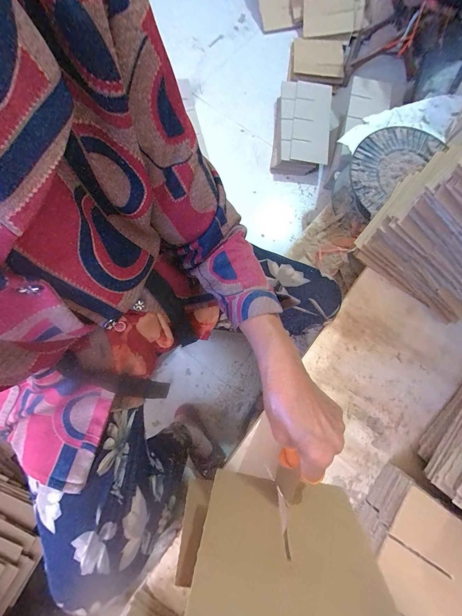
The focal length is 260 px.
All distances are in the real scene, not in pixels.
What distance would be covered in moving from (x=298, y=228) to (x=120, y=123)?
2.689ft

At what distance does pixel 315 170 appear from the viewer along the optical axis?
0.920 meters

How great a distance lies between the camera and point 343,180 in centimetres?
67.9

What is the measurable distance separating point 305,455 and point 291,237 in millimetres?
783

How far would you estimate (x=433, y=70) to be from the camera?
1.015 m

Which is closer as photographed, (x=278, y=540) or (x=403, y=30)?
(x=278, y=540)

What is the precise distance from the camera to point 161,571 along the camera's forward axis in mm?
414

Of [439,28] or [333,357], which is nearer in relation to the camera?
[333,357]

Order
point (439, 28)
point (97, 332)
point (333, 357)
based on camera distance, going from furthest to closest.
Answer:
point (439, 28), point (333, 357), point (97, 332)

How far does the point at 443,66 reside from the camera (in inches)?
39.99

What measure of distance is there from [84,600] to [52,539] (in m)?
0.079

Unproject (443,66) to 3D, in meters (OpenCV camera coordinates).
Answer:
(0.824, -0.936, 1.014)

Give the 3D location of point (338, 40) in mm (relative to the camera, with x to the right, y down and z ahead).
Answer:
(389, -966, 946)

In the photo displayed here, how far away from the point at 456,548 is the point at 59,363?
595 mm

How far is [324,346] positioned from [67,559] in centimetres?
48.3

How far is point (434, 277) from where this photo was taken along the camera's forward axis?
0.460 meters

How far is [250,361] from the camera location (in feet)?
2.678

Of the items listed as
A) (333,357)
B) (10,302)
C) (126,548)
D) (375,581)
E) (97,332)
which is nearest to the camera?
(10,302)

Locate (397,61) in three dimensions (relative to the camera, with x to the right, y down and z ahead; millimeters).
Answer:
(610, -906, 959)

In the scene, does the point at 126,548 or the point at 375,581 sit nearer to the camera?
the point at 375,581

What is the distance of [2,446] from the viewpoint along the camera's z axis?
1.931ft

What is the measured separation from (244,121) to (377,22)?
0.525 meters

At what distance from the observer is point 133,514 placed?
1.237 ft
